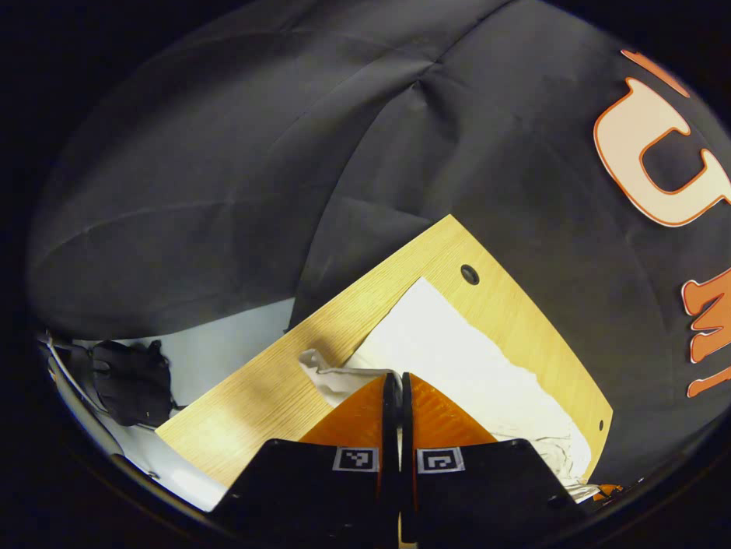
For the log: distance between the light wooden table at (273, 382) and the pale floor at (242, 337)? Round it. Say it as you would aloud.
Eighty-two centimetres
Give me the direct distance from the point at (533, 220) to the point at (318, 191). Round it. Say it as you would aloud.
Fifty-three centimetres
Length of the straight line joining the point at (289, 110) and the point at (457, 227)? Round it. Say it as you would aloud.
Fifty-five centimetres
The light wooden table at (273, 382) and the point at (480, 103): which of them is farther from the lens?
The point at (480, 103)
